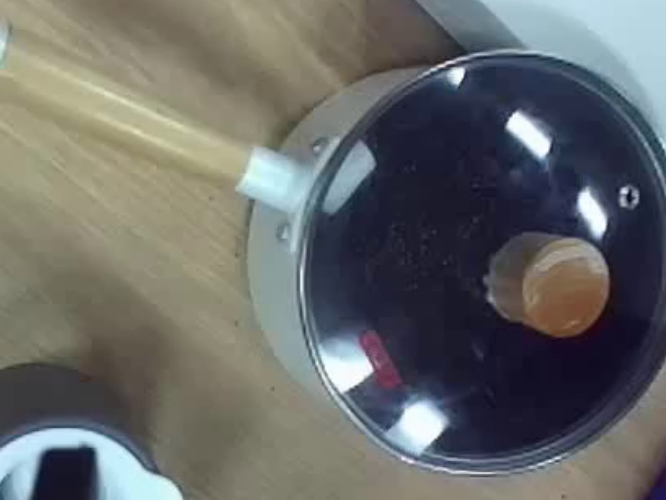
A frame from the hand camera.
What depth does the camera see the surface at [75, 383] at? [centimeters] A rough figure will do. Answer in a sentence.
I'd say 48 centimeters.
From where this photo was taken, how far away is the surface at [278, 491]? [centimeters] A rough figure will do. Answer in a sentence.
It's roughly 55 centimeters from the lens.
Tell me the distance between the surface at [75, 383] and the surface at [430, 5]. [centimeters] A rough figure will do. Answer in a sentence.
That's roughly 23 centimeters.
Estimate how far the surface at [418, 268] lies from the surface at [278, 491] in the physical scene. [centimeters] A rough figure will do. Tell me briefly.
About 14 centimeters, straight-line.
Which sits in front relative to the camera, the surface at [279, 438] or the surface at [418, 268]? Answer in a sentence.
The nearer one is the surface at [418, 268].
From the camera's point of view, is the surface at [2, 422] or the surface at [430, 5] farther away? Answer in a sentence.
It's the surface at [430, 5].
